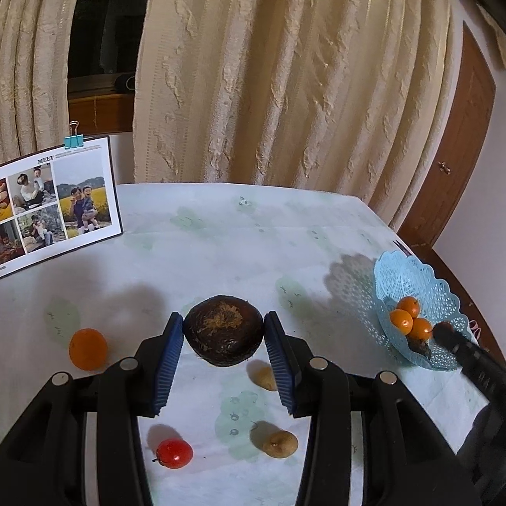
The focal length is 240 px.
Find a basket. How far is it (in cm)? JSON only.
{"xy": [405, 273], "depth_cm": 31.8}
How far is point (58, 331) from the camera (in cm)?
20.0
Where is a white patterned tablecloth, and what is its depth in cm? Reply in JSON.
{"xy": [226, 241], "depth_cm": 34.8}
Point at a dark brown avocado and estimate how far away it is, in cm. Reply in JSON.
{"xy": [223, 335], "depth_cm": 10.8}
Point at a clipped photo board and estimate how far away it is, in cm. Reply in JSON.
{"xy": [28, 210], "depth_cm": 22.5}
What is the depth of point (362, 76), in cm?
52.2
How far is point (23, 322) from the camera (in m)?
0.19
